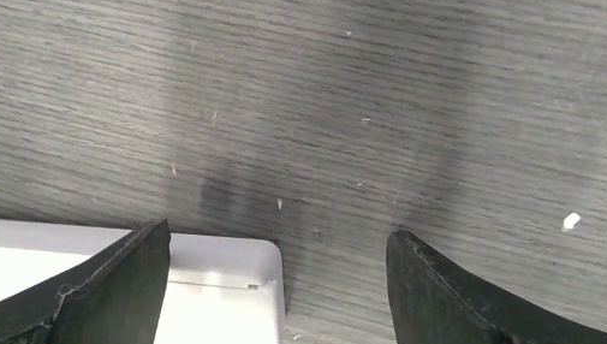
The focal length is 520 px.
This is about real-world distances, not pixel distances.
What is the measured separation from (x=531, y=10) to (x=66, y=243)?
0.149 m

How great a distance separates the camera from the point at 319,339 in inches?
6.83

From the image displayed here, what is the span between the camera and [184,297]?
5.97 inches

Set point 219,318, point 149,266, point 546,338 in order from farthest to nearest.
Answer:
1. point 219,318
2. point 149,266
3. point 546,338

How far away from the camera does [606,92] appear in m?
0.128

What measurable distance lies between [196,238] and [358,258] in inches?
1.99

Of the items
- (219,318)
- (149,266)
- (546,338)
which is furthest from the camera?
(219,318)

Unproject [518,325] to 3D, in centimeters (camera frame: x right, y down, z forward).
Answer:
(3.3, 2.4, 8.0)

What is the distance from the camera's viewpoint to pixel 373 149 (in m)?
0.145

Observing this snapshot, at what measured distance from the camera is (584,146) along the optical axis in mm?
133

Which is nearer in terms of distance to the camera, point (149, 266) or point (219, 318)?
point (149, 266)

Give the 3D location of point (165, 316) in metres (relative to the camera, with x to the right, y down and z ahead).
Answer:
(-0.042, 0.044, 0.155)

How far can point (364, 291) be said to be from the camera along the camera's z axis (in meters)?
0.162

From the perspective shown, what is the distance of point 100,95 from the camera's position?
0.155m

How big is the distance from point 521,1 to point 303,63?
2.15 inches

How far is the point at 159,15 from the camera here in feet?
0.467

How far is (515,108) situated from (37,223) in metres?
0.158

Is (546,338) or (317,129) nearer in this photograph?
(546,338)

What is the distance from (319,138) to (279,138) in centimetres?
1.2

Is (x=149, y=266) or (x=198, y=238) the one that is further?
(x=198, y=238)

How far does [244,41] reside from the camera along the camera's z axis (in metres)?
0.140

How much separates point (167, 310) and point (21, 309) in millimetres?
75

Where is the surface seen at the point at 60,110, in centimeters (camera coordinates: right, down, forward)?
(-7.6, -1.9, 16.0)
